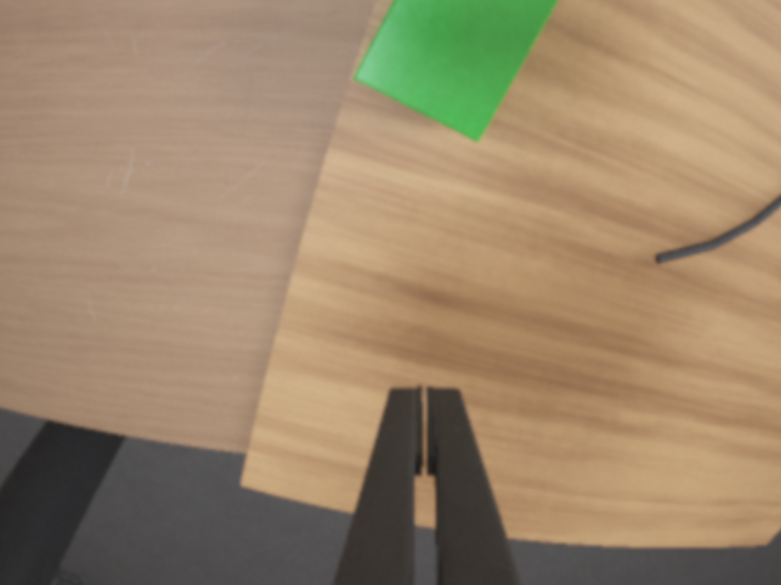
In the left-right direction, the block @ (x=467, y=16) is displaced from the claw by 1.0 centimetres to the right.
Compared with the jaws, point (x=654, y=83) is off to the right.
The block @ (x=467, y=16) lies ahead of the gripper tips, along the gripper axis, by 4.0 centimetres.
On the wrist cam picture, the block @ (x=467, y=16) is away from where the fingers aim, vertically, by 8.5 centimetres up.
